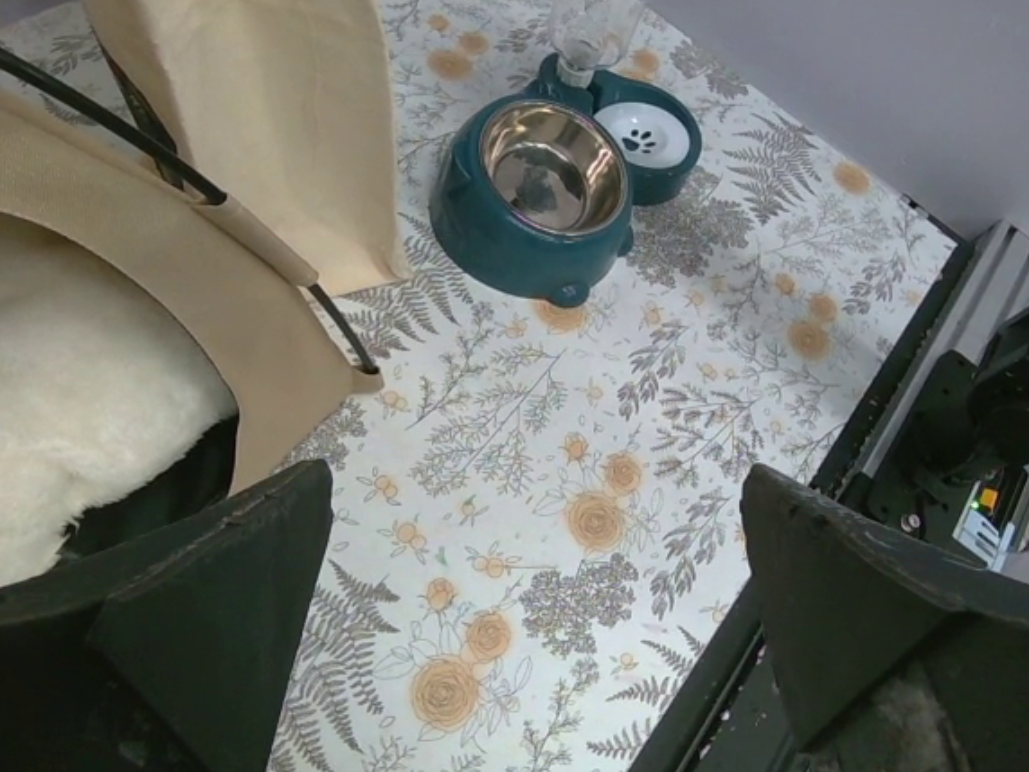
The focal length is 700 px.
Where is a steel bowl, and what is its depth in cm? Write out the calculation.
Pixel: (556, 166)
Opposite edges: (482, 132), (625, 203)
Apparent span = sqrt((625 - 482)**2 + (203 - 132)**2) = 160 px
True span ~ 11.9 cm
Depth = focal length * true span / apparent span = 700 * 11.9 / 160 = 52.1 cm
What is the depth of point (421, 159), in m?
0.58
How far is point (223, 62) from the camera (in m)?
0.35
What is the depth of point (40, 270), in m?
0.34
